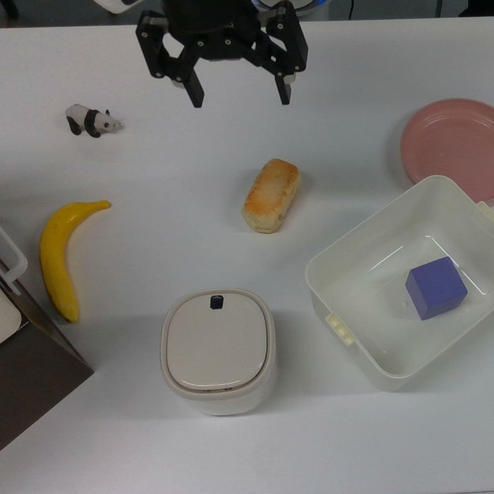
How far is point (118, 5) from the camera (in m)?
0.44
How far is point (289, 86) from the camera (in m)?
0.60
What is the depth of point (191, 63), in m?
0.57
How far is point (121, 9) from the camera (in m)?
0.44
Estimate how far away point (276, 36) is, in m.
0.54
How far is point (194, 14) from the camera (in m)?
0.49
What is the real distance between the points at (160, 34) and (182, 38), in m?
0.02
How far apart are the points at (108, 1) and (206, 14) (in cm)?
8.3
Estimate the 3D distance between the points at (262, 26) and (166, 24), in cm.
8.7
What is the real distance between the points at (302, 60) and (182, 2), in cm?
12.3
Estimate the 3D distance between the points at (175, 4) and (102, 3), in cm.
6.7
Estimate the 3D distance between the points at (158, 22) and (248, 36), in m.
0.08
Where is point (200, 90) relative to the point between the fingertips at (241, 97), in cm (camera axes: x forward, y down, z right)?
0.3, -0.8, -4.4
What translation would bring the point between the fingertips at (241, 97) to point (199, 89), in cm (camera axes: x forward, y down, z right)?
0.0, -0.8, -4.4
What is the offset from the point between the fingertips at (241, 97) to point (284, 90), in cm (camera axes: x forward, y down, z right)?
-2.6, -0.1, 4.6
